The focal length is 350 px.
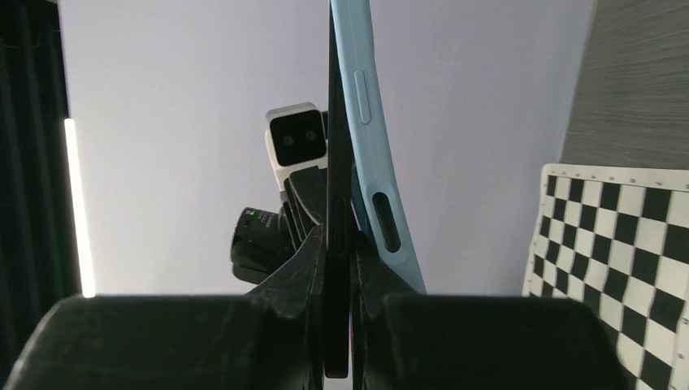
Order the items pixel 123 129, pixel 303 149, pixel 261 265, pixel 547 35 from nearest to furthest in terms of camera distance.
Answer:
pixel 303 149 < pixel 261 265 < pixel 547 35 < pixel 123 129

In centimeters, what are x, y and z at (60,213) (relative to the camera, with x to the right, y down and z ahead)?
(-154.4, 9.3, 187.5)

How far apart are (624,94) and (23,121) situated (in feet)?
7.683

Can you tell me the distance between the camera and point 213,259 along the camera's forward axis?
2.476 ft

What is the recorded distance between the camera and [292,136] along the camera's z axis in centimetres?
27.5

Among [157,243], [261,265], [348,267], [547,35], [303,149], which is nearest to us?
[348,267]

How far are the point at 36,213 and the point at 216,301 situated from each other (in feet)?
7.752

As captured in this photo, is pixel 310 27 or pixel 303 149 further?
pixel 310 27

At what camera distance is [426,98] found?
2.180ft

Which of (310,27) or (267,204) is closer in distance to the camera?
(310,27)

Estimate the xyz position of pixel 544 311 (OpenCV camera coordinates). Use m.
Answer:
(0.019, 0.011, 0.033)

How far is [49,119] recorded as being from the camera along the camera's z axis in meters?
1.790

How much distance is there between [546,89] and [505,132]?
0.346 ft

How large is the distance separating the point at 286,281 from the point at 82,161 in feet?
2.673

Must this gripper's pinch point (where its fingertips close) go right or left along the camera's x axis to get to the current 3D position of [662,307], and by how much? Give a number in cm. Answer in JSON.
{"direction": "right", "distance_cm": 35.2}

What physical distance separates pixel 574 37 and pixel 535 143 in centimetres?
19.6

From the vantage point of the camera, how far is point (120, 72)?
66.4 centimetres

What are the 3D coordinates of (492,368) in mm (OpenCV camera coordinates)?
(13, 15, 30)

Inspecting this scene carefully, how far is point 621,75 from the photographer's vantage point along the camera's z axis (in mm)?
472

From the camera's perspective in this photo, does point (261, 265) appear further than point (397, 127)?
No

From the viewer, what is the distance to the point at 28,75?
172.6 centimetres

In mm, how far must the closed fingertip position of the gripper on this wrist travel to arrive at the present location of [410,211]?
586

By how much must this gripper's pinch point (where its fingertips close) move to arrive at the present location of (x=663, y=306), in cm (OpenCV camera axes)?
(35.2, 10.5, 23.3)

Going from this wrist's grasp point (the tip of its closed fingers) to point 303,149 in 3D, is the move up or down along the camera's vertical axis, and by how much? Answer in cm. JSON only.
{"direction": "up", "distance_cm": 5.4}

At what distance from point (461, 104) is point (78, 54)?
0.732 m

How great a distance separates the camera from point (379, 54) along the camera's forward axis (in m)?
0.647

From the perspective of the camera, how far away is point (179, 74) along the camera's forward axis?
0.661 metres
